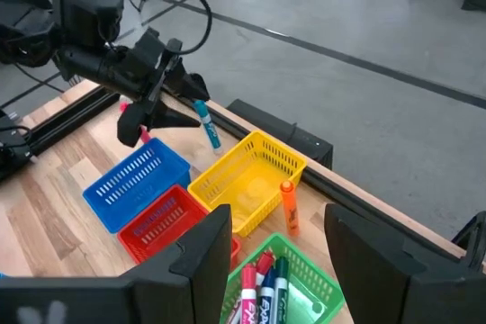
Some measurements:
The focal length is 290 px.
**Question:** To get the tool pointing straight at the green bin seen at column 316, row 301, which way do I go and by how much?
**Answer:** Right 7.2 centimeters / down 23.7 centimeters

**Question:** Along the approach direction, how far must the gripper still advance to reach the blue marker seen at column 200, row 106?
**Answer:** 37.4 centimeters

**Question:** Is the pink marker seen at column 265, row 260 positioned less than 16 centimeters from the arm's fingertips?
**Answer:** No

**Question:** Figure out whether the blue marker seen at column 200, row 106 lies left or right of the hand.
**Answer:** Left

**Question:** Looking down the gripper's axis, how far ahead of the tips is the green bin seen at column 316, row 301?
**Answer:** 18.6 centimeters

